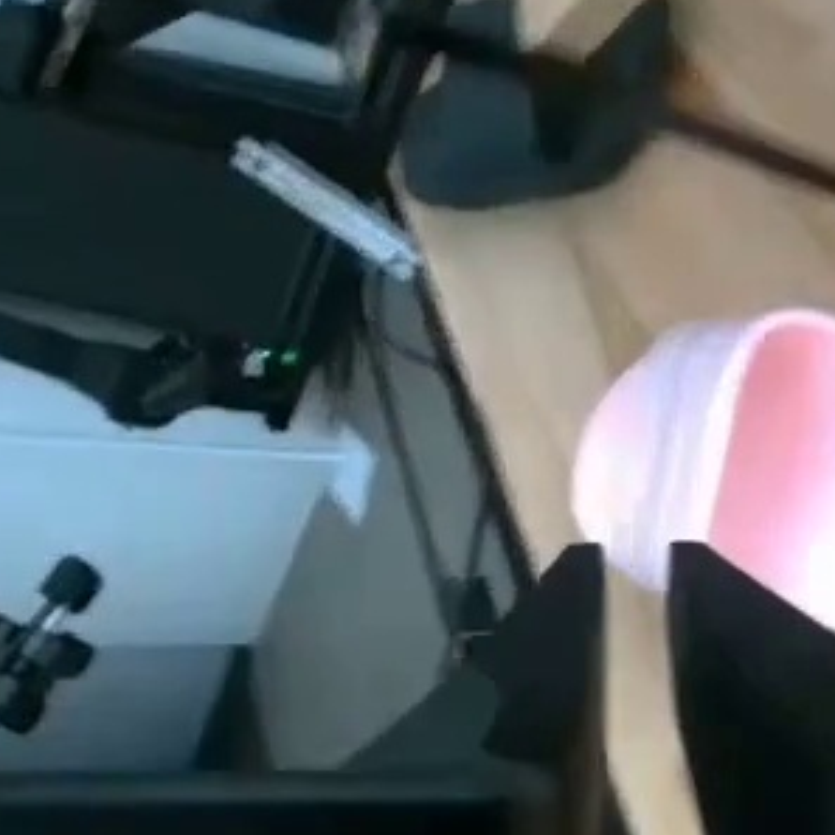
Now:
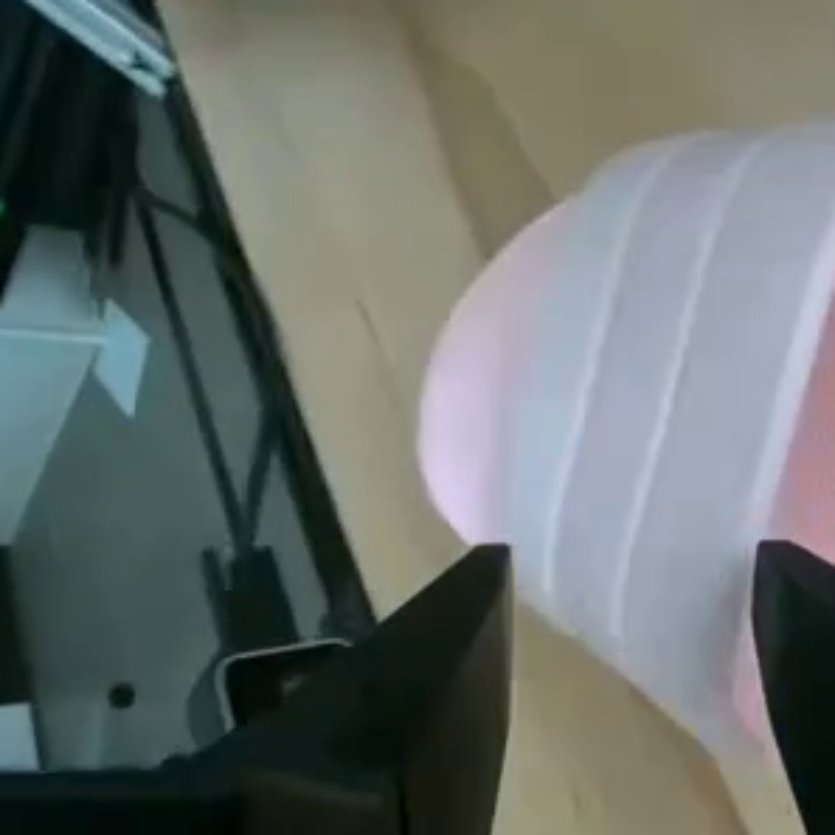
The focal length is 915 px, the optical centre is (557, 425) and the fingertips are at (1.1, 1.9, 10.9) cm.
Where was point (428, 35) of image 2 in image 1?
[583, 245]
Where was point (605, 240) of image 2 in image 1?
[657, 379]
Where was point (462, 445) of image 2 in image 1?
[596, 492]
